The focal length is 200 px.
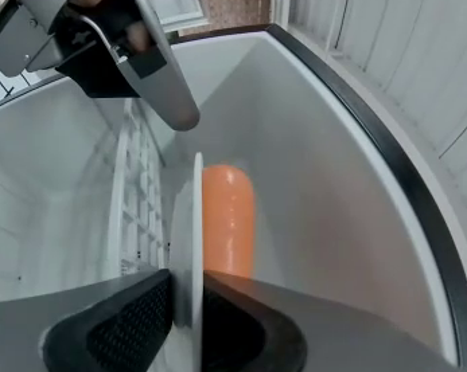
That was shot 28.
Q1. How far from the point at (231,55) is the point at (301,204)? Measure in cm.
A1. 16.7 centimetres

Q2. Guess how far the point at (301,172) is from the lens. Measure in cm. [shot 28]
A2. 19.0 centimetres

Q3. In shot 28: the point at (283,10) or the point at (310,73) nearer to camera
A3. The point at (310,73)

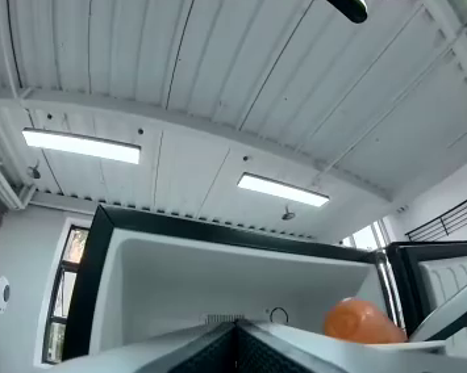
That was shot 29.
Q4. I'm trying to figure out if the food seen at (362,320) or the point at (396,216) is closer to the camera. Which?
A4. The food seen at (362,320)

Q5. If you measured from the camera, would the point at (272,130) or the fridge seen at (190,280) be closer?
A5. The fridge seen at (190,280)

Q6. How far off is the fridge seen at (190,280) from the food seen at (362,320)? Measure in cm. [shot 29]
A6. 20.5 centimetres

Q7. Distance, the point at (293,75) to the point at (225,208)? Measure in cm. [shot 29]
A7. 211.7 centimetres

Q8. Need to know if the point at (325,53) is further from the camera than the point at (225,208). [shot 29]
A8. No

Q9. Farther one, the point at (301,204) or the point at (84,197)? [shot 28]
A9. The point at (84,197)

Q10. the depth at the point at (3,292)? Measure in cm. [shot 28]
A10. 16.0 centimetres

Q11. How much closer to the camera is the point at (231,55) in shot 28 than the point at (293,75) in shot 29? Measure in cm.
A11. 141.9 centimetres

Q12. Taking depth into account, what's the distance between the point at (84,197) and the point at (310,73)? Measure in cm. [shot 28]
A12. 34.8 centimetres

